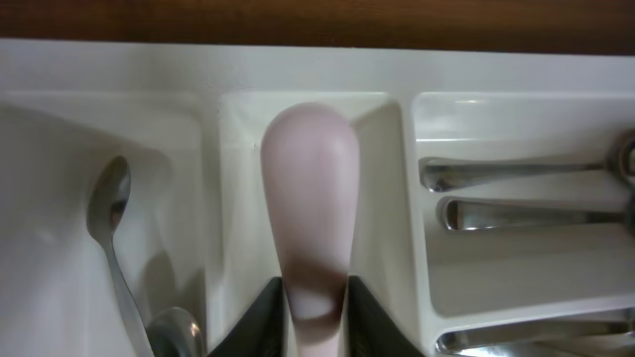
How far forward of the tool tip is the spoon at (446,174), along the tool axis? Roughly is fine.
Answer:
Close to 0.10 metres.
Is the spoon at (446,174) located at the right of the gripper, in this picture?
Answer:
Yes
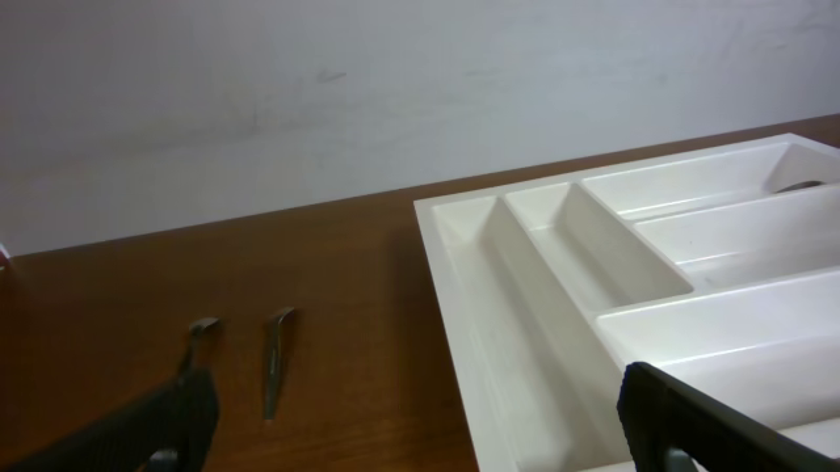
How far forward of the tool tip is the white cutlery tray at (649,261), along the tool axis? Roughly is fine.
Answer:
Close to 0.22 metres.
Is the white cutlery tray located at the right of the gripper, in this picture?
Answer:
Yes
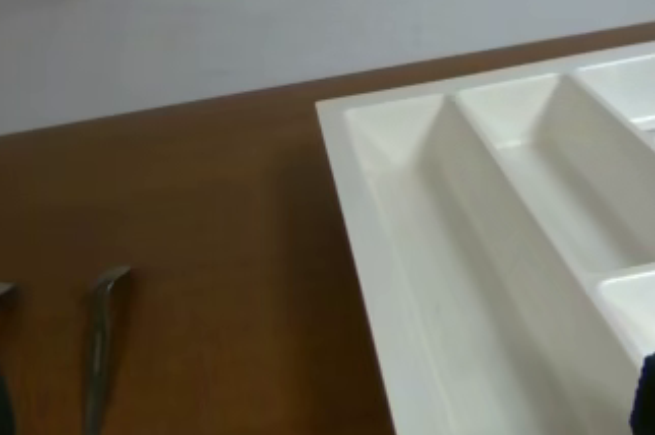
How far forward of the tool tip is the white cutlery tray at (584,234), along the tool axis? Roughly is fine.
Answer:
Close to 0.25 metres.
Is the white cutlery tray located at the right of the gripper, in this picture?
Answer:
Yes
